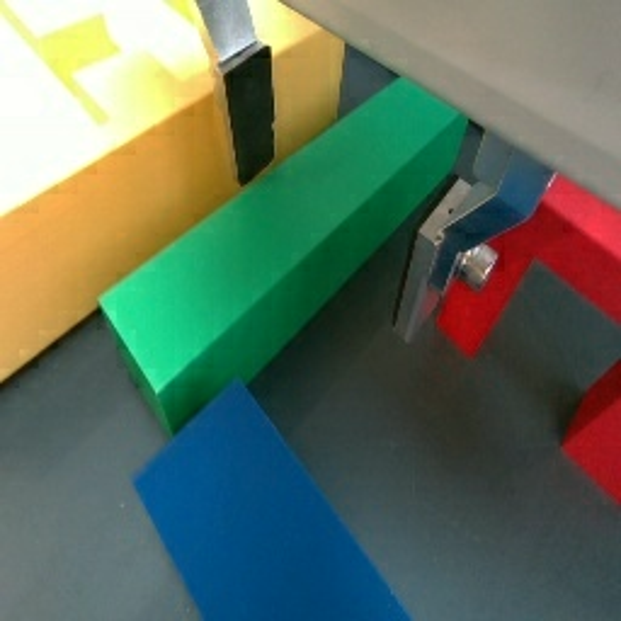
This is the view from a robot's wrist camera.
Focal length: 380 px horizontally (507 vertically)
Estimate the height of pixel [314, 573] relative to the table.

0.036 meters.

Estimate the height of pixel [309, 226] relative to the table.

0.036 meters.

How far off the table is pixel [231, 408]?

0.036 meters.

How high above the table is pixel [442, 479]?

0.000 meters.

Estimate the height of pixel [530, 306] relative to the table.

0.000 meters.

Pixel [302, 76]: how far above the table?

0.039 meters.

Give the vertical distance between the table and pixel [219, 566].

0.036 meters.

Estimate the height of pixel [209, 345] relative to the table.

0.036 meters.

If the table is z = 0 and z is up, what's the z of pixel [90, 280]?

0.016 meters.

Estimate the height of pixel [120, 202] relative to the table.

0.036 meters.

